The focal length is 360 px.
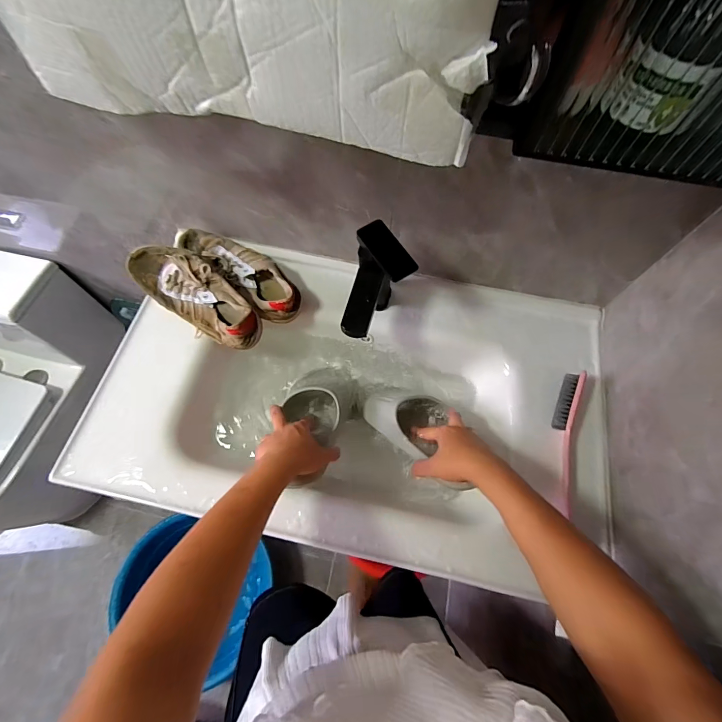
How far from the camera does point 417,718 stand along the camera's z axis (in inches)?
9.02

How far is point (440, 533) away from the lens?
1.654ft

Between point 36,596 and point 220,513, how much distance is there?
1.44m

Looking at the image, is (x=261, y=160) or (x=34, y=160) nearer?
(x=261, y=160)

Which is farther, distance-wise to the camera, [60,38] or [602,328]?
[602,328]

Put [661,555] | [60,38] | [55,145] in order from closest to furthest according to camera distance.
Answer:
[60,38] < [661,555] < [55,145]

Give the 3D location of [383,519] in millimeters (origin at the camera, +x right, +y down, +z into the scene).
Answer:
(31, 225, 518)

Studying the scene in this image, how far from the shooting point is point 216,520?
0.34 m

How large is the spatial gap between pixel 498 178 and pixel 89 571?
166.4 cm

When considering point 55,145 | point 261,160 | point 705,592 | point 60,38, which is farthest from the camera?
point 55,145

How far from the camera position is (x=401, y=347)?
67.7 cm

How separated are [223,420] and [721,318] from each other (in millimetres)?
696

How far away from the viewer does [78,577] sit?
4.094ft

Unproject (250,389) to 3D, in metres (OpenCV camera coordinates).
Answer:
(-0.205, 0.054, 0.680)

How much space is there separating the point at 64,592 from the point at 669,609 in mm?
1659

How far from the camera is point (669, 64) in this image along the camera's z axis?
263 mm

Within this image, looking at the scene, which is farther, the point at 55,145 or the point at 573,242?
the point at 55,145

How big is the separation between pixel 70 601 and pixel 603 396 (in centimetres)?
168.3

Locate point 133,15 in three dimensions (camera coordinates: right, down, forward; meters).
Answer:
(-0.173, -0.263, 0.278)

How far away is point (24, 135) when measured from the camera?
0.61 m

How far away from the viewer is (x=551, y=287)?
0.64 m

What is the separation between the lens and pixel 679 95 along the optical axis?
0.906 feet

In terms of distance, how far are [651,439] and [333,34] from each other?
0.56m
